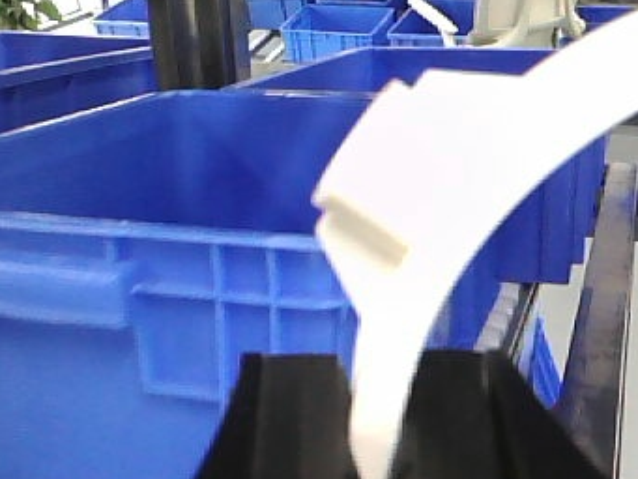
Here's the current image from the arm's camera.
Q1. In three-dimensional space, how far apart are the point at (217,279) and the stepped collar near (382,210)?
A1. 28.5 centimeters

Q2. Nearer to camera: the stepped collar near (382,210), or the point at (217,279)?
A2. The stepped collar near (382,210)

Q3. What distance is the point at (130,406) from the camera at?
A3. 44.9 centimeters

Q4. Tell me the distance from the viewpoint to the point at (399,173).
A4. 11.1 centimeters

Q5. How far from the camera would you say the point at (597,405) is?
A5. 58.5 centimeters

Q6. The point at (356,468) is how far from the camera?
A6. 10.0 centimeters

Q7. At what distance from the camera does the point at (341,115) appear?
A7. 80.0 centimeters

